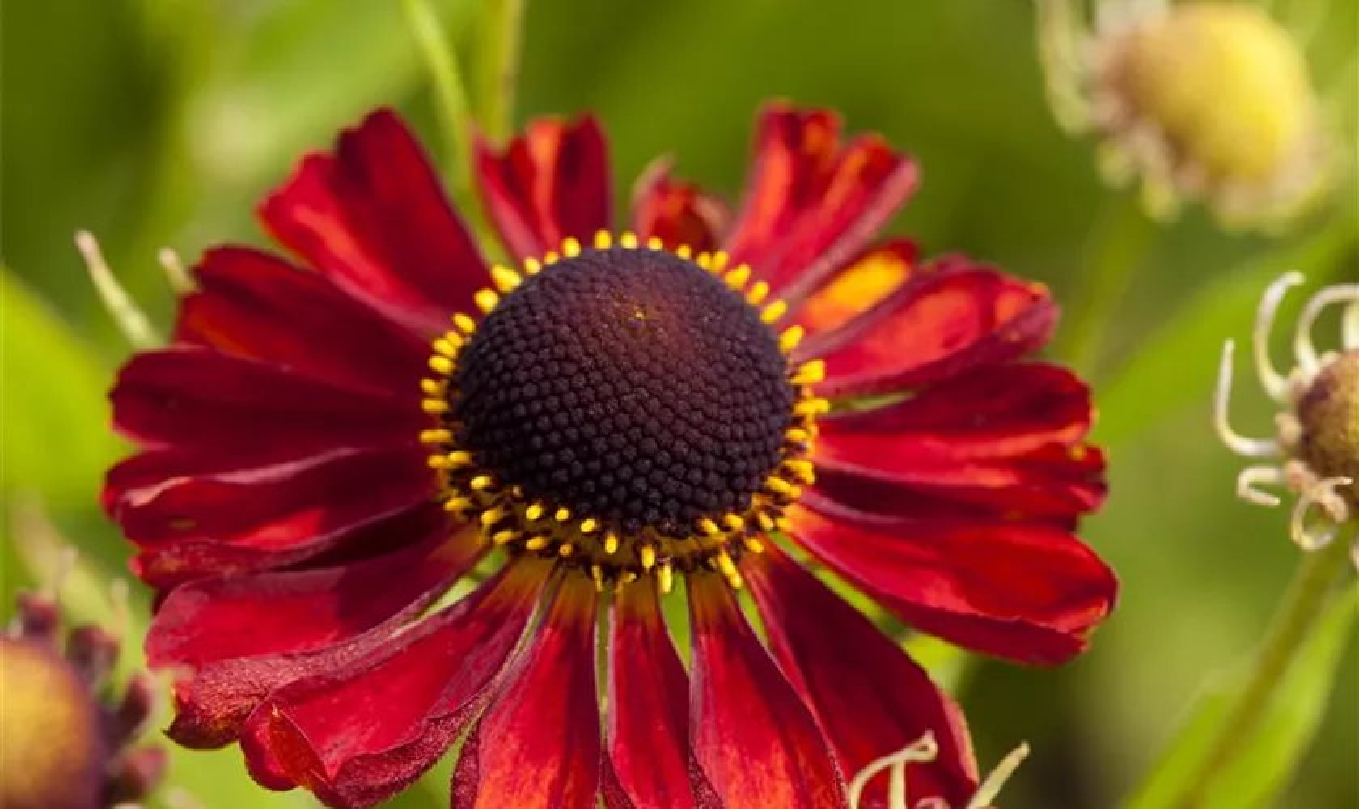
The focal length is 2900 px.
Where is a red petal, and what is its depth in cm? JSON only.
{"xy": [288, 628], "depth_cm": 14.4}
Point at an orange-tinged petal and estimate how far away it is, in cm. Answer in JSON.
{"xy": [379, 225], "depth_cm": 16.0}
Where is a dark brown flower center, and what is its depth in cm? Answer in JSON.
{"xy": [625, 393], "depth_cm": 14.4}
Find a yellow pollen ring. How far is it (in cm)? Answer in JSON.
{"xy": [588, 529], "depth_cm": 14.4}
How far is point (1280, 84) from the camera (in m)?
0.210
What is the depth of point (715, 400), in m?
0.146
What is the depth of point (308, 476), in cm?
15.0
